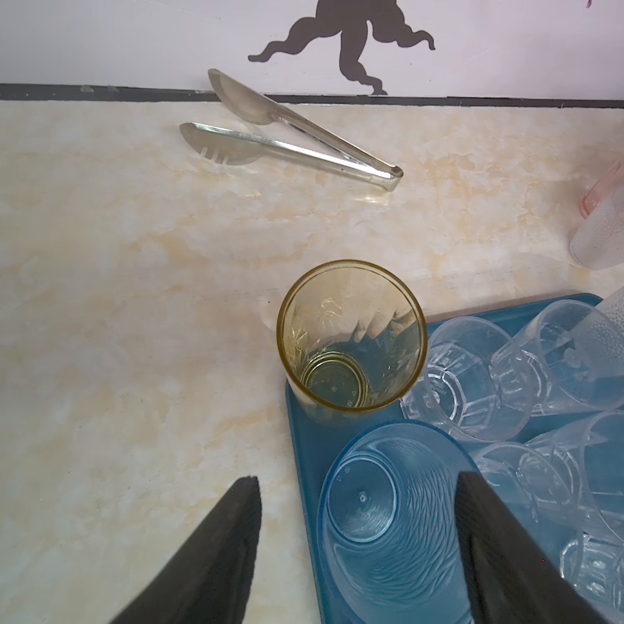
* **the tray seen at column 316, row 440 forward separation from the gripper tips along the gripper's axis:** 0.15 m
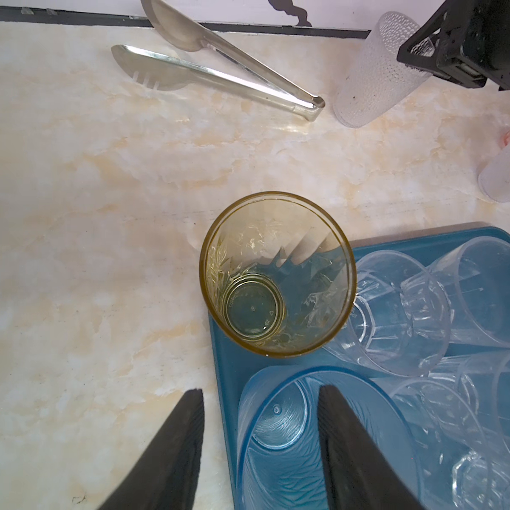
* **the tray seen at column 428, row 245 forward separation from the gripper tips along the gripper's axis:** 0.23 m
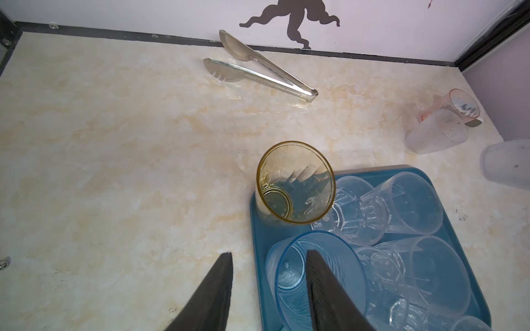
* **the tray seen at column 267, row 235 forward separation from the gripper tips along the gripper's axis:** 0.15 m
